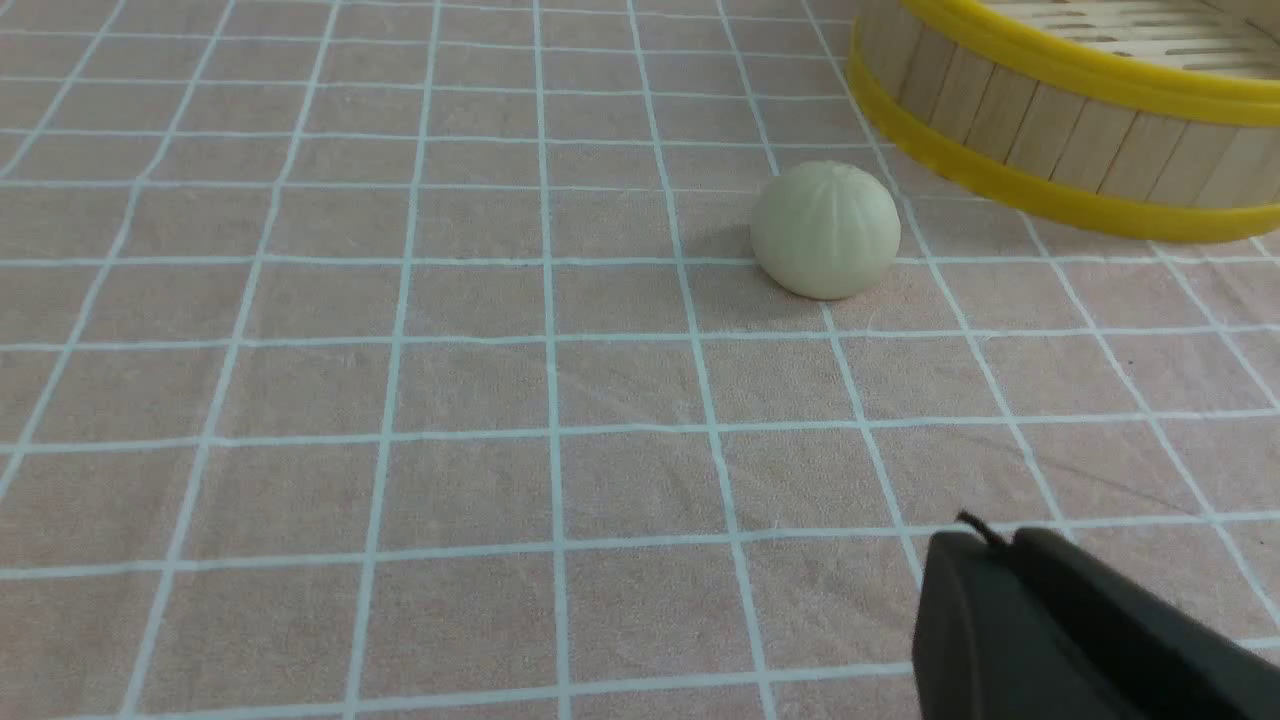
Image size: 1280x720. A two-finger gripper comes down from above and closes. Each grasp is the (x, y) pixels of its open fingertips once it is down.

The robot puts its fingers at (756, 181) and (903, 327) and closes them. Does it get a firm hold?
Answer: Yes

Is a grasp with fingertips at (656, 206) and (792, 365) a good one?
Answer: No

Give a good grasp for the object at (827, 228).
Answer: [[715, 236], [923, 270]]

